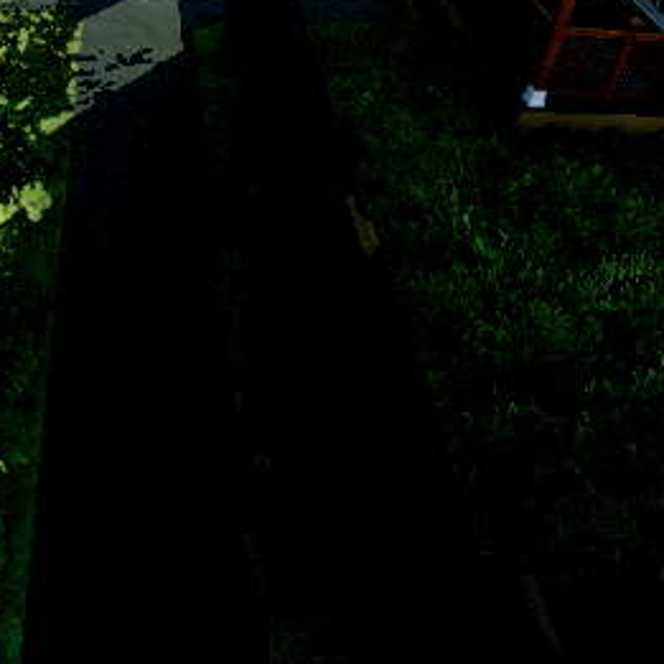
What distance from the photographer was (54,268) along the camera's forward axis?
674cm

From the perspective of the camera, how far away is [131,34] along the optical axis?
9526 mm

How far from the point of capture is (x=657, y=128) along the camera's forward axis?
9.14 meters

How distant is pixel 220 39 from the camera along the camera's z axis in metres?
9.72

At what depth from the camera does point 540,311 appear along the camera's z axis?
22.4 feet

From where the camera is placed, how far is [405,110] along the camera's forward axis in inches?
354

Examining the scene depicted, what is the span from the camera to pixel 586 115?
8.81m
